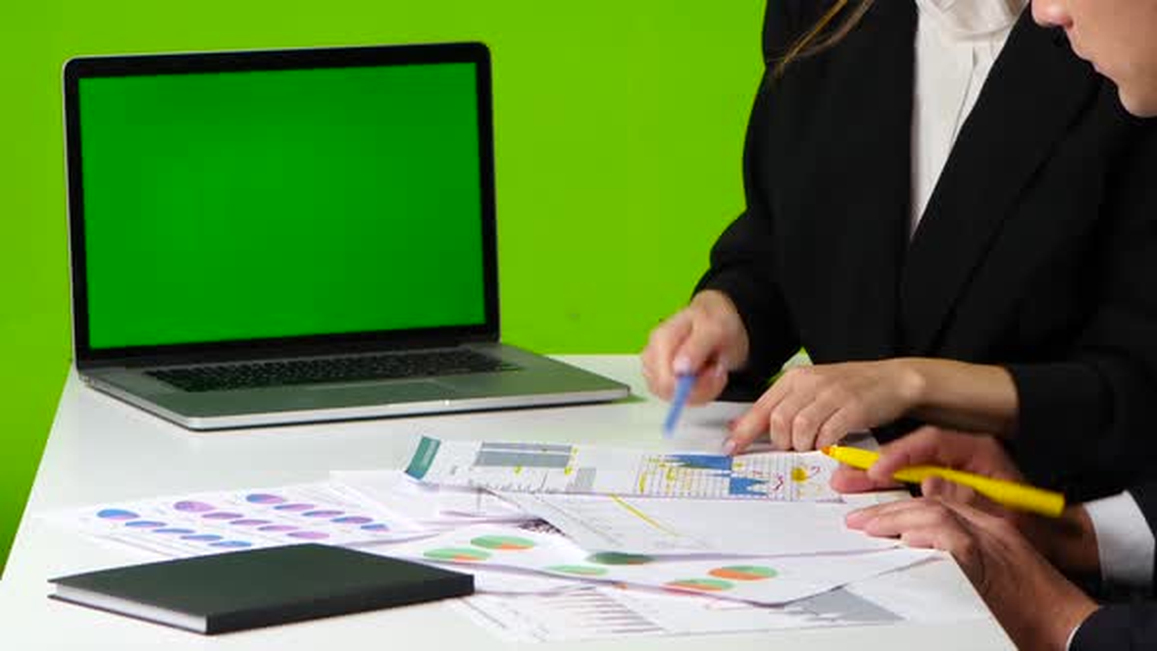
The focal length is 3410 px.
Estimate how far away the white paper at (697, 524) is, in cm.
226.9
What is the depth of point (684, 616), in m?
2.12
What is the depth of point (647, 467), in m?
2.39
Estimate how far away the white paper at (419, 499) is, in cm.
231.9
